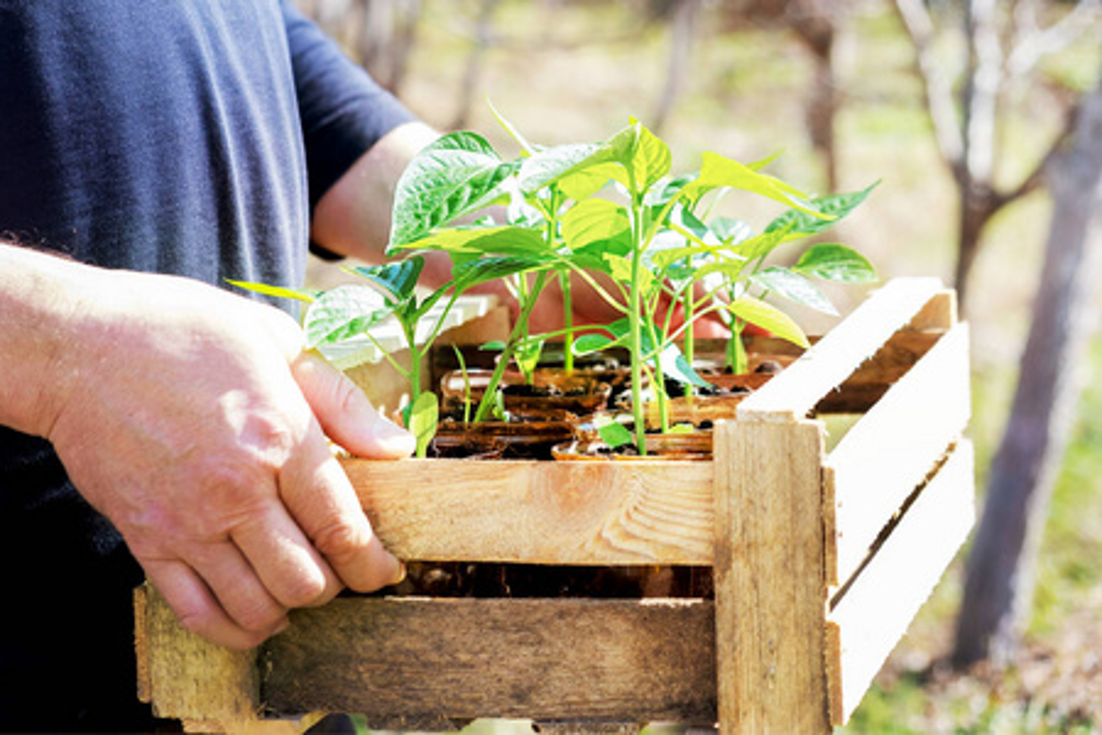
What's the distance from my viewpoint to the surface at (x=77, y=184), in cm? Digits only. 132.3
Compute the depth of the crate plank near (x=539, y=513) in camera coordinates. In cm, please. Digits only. 113.8
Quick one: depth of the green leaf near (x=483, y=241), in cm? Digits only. 117.3
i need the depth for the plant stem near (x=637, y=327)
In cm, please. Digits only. 120.3
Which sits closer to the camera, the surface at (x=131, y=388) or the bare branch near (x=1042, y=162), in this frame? surface at (x=131, y=388)
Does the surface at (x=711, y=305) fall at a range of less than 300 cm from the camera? Yes
